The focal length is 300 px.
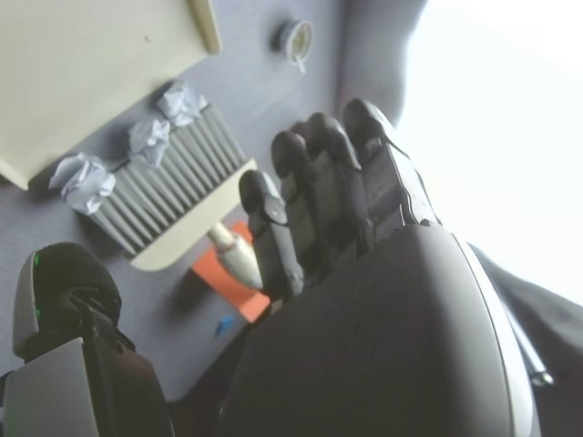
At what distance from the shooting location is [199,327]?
1.897ft

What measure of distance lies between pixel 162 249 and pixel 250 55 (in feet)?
0.68

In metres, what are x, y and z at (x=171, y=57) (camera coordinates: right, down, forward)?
(-0.107, -0.134, 0.229)

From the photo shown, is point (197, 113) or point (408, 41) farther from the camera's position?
point (408, 41)

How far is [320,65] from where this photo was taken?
38.6cm

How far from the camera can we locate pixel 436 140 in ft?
1.40

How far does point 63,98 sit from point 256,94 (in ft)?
0.60

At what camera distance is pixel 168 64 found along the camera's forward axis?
0.23 meters

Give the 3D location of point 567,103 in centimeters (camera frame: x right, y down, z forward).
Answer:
(25.4, -12.9, 29.2)

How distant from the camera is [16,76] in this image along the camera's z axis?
0.534 feet

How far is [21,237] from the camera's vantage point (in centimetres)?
21.6

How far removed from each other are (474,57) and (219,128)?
0.28m

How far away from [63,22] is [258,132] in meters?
0.22

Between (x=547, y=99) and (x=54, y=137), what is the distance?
43.1 cm

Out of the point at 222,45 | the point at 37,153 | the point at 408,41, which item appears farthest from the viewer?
the point at 408,41

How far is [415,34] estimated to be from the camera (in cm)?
33.8

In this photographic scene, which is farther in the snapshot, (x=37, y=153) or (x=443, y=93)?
(x=443, y=93)

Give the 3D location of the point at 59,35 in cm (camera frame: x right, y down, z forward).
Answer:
(-14.5, -11.4, 16.8)

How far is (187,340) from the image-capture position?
570 millimetres

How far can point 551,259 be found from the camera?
0.43 m

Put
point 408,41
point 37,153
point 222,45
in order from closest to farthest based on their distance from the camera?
point 37,153, point 222,45, point 408,41

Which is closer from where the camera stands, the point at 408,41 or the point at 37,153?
the point at 37,153

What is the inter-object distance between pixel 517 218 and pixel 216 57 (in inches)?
17.18
